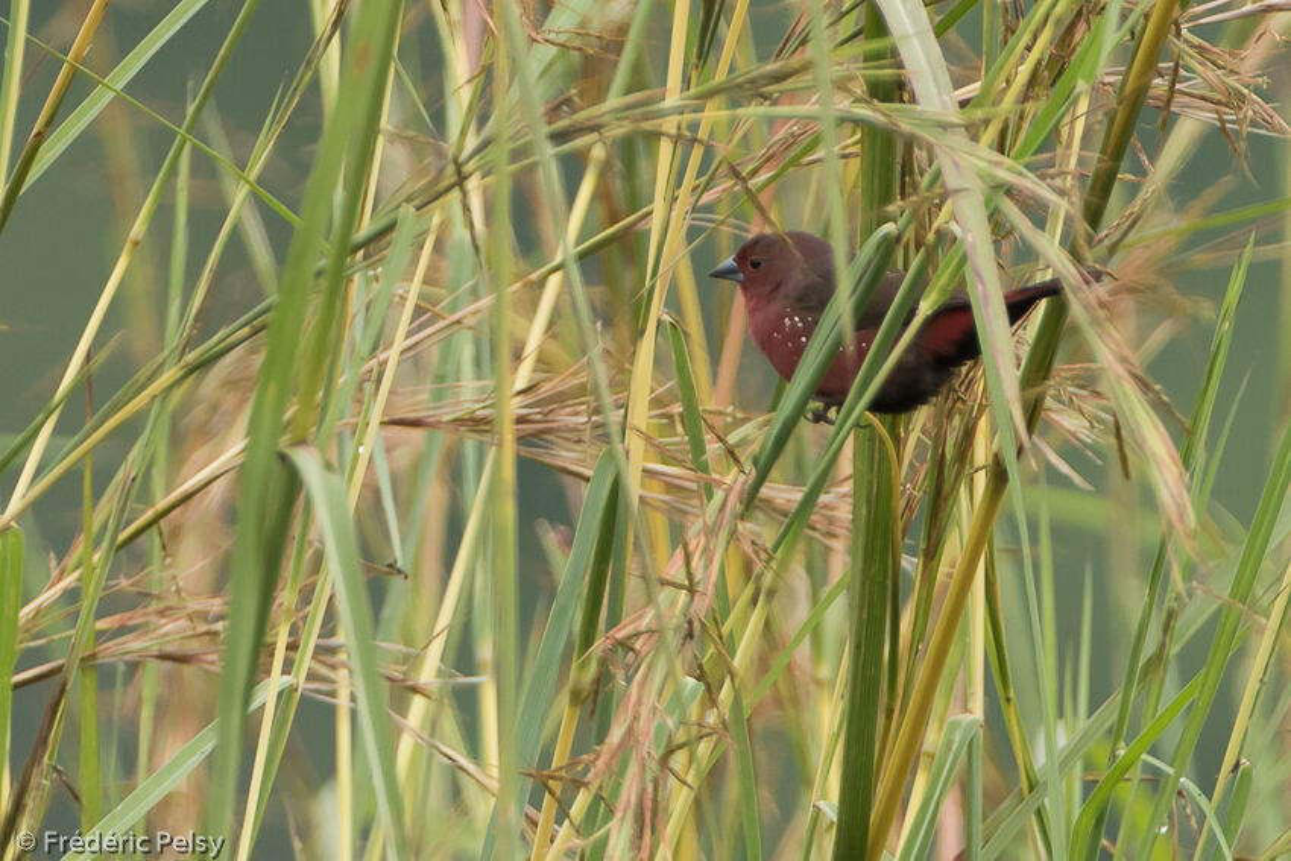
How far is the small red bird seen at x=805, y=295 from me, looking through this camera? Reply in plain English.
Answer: Its depth is about 63.9 centimeters.
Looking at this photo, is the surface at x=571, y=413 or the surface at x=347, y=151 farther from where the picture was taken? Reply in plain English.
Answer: The surface at x=571, y=413 is further away.
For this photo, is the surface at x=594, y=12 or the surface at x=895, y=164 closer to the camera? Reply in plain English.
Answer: Should be the surface at x=895, y=164.
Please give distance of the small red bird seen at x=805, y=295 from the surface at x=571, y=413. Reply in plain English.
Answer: Roughly 11.7 centimeters in a straight line.
